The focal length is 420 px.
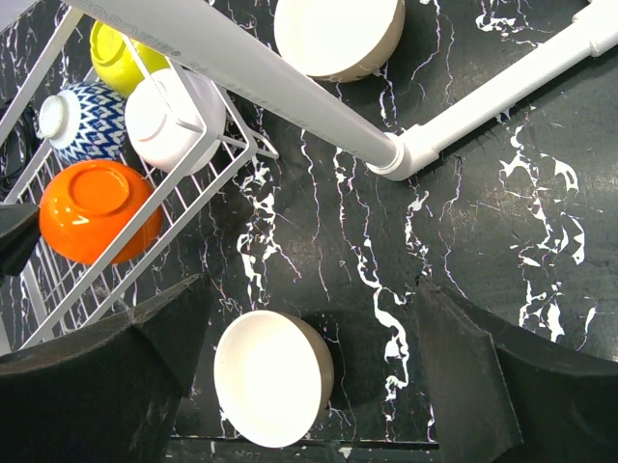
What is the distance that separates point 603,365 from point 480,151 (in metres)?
0.294

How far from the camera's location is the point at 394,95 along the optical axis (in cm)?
37.8

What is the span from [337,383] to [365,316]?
71 millimetres

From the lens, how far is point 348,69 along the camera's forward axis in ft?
1.108

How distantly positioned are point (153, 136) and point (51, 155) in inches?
14.52

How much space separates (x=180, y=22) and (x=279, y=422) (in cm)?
33.4

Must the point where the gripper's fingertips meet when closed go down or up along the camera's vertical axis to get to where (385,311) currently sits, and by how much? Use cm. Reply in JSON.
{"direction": "down", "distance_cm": 5.2}

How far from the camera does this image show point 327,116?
0.237 meters

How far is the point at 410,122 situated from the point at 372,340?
0.198 meters

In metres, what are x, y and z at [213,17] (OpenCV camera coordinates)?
(-0.035, -0.080, 0.158)

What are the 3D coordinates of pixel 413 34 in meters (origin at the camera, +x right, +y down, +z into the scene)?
(0.095, -0.177, 0.372)

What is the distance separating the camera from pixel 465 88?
0.344 m

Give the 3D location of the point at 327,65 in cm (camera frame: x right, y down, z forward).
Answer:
(1.6, -13.9, 35.1)

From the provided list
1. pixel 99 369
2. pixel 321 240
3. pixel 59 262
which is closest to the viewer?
pixel 99 369

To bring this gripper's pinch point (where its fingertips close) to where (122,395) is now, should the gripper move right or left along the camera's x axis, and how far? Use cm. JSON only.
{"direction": "left", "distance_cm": 3.9}

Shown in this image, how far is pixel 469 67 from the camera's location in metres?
0.343

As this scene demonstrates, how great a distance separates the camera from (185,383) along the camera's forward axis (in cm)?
12.7

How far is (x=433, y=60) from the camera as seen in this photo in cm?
36.1

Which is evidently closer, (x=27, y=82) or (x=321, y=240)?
(x=321, y=240)

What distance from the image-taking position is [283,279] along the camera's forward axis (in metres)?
0.431

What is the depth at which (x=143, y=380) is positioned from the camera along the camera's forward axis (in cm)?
9.8

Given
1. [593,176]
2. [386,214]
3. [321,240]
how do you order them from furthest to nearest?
[321,240] > [386,214] > [593,176]

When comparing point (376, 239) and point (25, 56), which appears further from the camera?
point (25, 56)

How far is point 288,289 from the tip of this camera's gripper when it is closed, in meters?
0.282

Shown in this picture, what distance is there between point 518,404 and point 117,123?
52.5 cm

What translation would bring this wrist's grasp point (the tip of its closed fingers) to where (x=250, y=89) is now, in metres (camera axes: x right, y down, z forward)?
(-0.026, -0.083, 0.039)

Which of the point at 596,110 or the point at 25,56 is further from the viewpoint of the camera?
the point at 25,56
